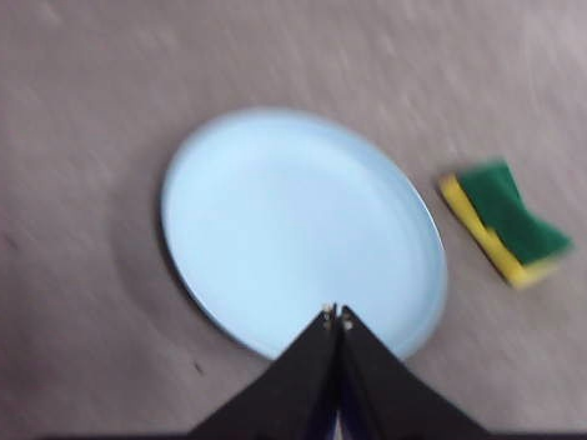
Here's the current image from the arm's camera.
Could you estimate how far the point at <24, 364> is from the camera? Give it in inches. 11.5
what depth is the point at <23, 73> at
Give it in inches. 15.4
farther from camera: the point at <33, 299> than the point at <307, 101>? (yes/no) no
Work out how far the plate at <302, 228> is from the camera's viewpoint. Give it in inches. 15.8
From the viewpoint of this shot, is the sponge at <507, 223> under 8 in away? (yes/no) no
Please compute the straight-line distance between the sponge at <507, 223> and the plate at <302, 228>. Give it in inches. 6.6
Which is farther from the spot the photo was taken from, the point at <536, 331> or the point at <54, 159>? point at <536, 331>
